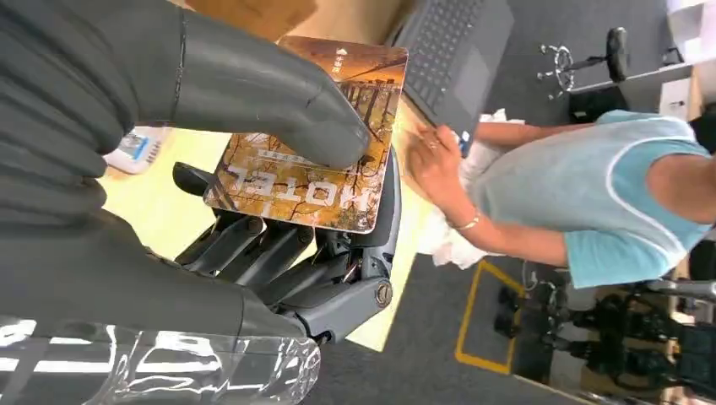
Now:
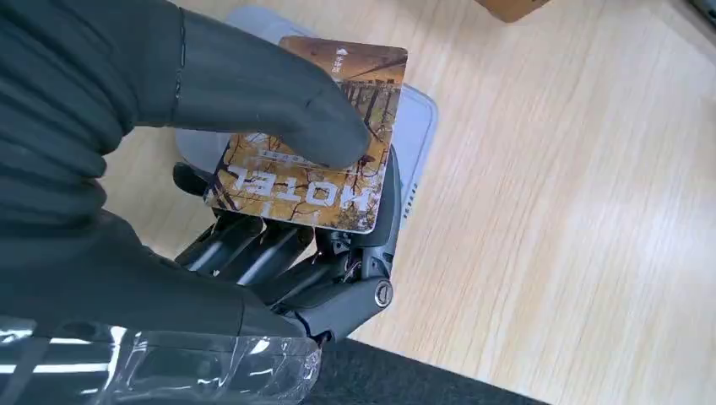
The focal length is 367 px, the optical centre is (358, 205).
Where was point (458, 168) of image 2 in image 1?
[207, 142]
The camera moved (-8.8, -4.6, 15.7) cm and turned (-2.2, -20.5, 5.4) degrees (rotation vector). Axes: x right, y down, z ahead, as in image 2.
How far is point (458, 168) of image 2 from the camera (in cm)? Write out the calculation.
Match in image 1: (207, 142)
Lens distortion: small
Without the rotation = (207, 142) rotated by (2.2, 20.5, -5.4) degrees = (340, 140)
Shift in x = 340 - 458 = -118 px
Pixels from centre = 340 - 358 = -18 px
Depth = (focal length * move right - pixels from centre * move ahead) / shift = (367 * (-8.8) - (-18) * 15.7) / (-118) = (-3229.6 - (-282.6)) / (-118) = -2947 / (-118) = 25.0 cm
